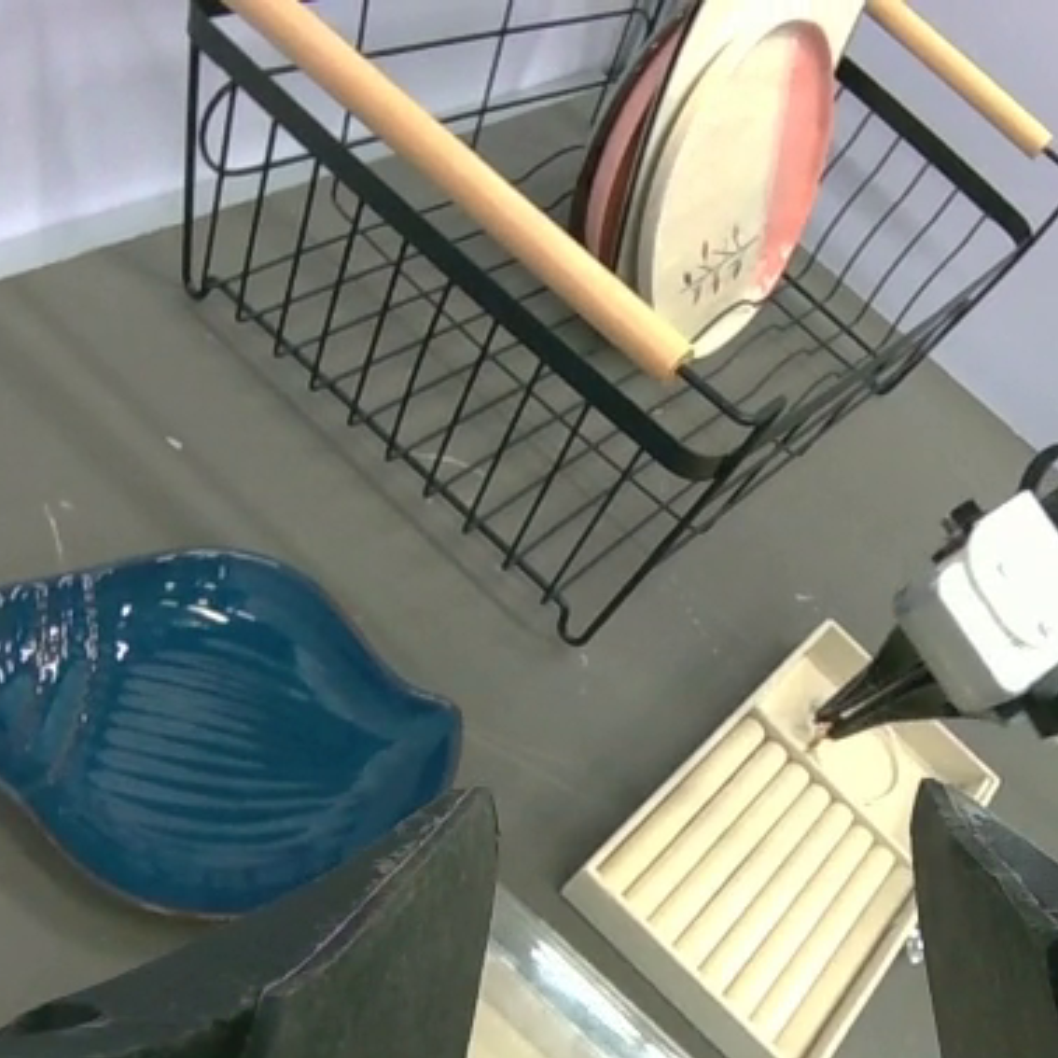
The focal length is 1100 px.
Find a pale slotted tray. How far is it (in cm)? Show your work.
Position in the image: (754, 888)
Edge pixels: (694, 753), (896, 950)
Apparent span = √((896 - 694)² + (950 - 753)²) = 282 px
Actual span ≈ 13.4 cm
Depth = focal length · actual span / apparent span = 1100 · 13.4 / 282 = 52.3 cm
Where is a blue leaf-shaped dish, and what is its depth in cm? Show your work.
Position in the image: (183, 712)
Edge pixels: (40, 821), (284, 567)
Apparent span = √((284 - 40)² + (821 - 567)²) = 352 px
Actual span ≈ 14.3 cm
Depth = focal length · actual span / apparent span = 1100 · 14.3 / 352 = 44.7 cm
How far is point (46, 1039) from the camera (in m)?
0.067
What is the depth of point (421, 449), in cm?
58.3
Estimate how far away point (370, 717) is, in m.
0.464
